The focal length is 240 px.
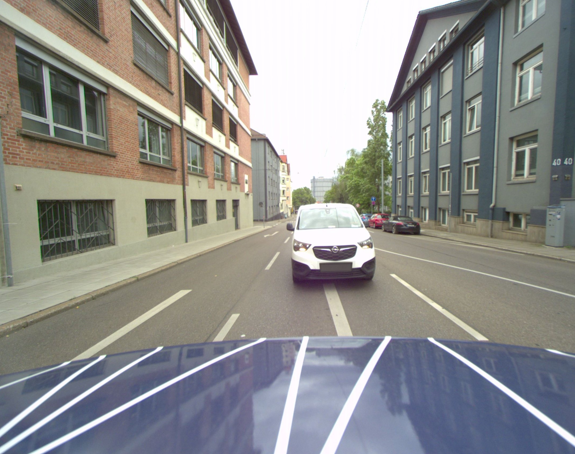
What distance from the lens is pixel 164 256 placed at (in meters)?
10.2

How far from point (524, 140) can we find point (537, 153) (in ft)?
4.43

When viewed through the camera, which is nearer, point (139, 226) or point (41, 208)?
point (41, 208)

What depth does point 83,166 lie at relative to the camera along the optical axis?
7534 mm

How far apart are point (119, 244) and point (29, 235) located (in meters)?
2.70

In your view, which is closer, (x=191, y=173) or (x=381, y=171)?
(x=191, y=173)

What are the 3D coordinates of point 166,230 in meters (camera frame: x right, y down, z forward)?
(-5.61, 0.13, 11.89)

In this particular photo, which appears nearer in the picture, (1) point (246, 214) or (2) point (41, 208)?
(2) point (41, 208)

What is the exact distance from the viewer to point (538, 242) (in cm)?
1001

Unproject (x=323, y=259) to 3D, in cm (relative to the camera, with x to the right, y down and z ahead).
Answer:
(68, 59, 448)

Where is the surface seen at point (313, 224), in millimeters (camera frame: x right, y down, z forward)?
(776, -85, 7069)

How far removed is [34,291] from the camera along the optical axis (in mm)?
5924

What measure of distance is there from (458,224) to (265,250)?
13.4m

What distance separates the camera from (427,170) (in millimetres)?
19935

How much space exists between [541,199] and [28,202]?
1779 centimetres

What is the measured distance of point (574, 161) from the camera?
8746mm

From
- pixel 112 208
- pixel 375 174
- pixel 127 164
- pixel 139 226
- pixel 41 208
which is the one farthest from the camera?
pixel 375 174

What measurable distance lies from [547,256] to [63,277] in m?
15.4

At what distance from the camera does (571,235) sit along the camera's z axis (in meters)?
8.69

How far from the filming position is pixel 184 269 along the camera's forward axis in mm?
8348

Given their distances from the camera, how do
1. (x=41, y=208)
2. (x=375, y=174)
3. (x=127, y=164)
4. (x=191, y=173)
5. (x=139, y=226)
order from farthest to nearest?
(x=375, y=174)
(x=191, y=173)
(x=139, y=226)
(x=127, y=164)
(x=41, y=208)

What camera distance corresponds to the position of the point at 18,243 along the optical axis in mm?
5991

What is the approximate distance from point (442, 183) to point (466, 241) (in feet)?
23.5
